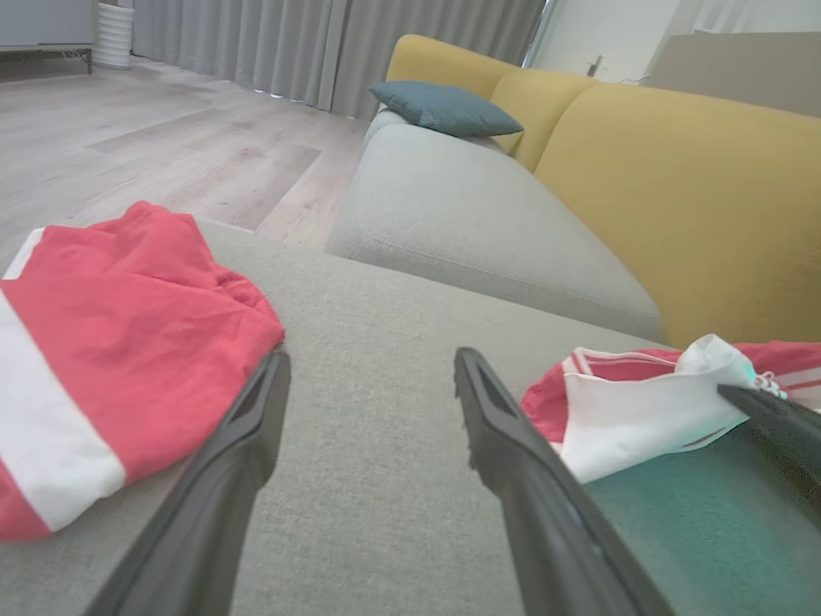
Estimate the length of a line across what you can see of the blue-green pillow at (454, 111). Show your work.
Physical size ~ 65.0 cm
Endpoints: (370, 88), (522, 130)
Size in pixels = sqrt((522 - 370)**2 + (130 - 88)**2) = 158 px
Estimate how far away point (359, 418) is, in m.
0.254
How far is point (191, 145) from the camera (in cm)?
179.9
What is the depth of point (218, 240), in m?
0.421
